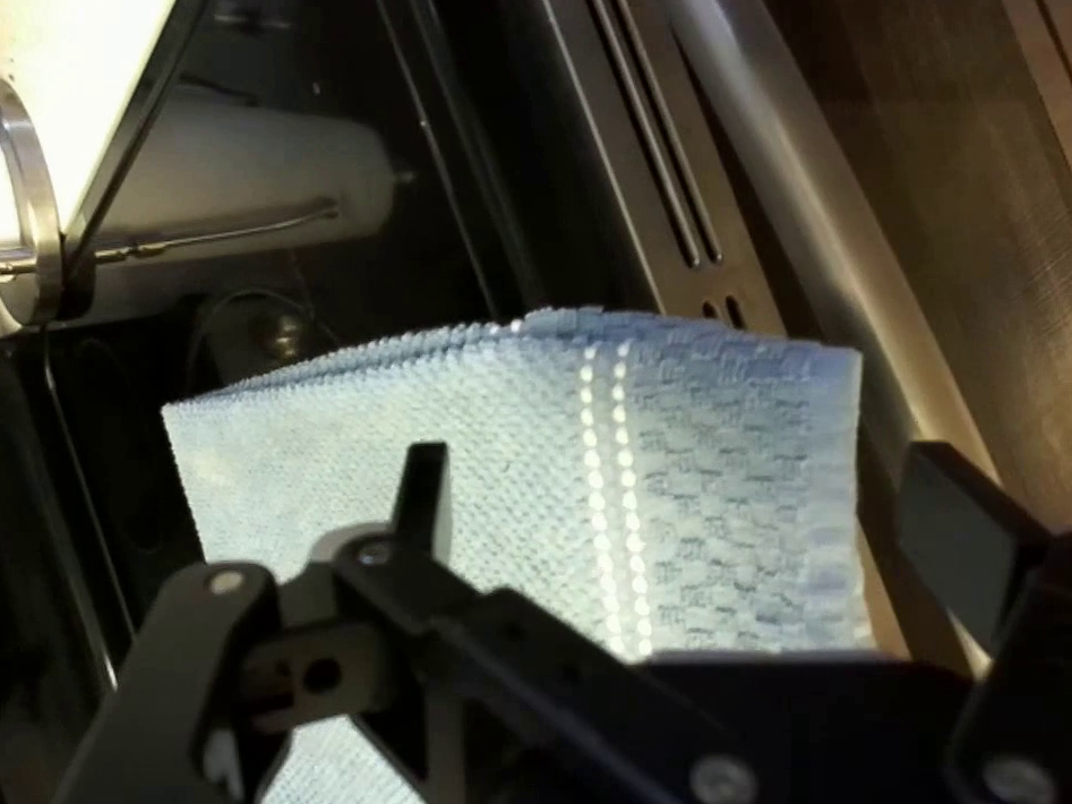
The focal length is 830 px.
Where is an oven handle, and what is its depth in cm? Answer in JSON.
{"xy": [848, 249], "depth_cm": 24.1}
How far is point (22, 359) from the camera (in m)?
0.661
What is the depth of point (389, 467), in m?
0.283
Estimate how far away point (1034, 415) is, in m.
1.026
